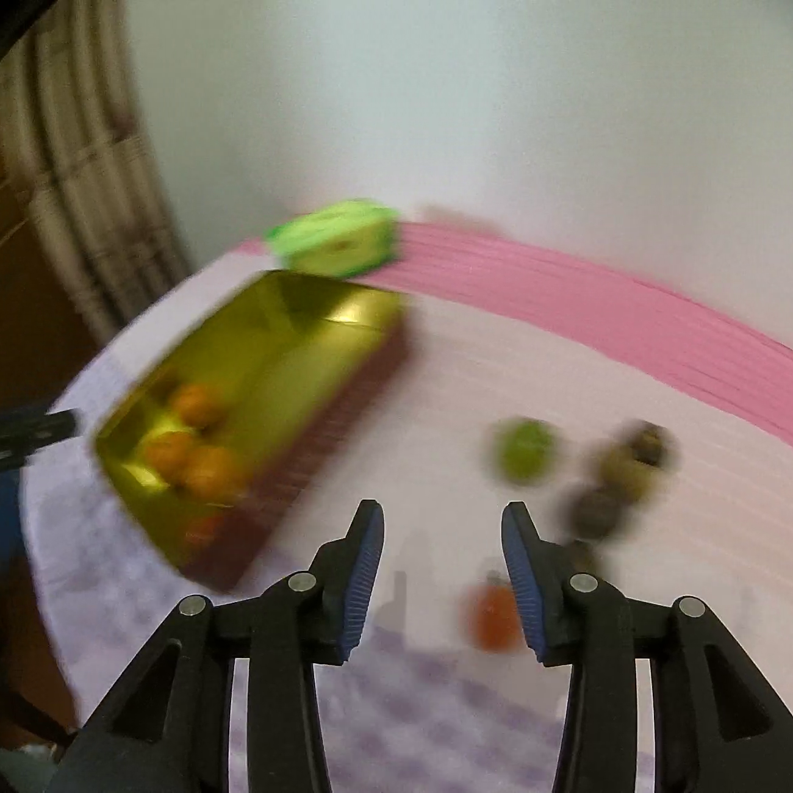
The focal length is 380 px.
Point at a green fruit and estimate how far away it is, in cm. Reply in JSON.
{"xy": [528, 441], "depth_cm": 20.2}
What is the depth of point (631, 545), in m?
0.186
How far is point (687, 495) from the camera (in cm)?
20.1
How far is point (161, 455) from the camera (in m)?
0.209
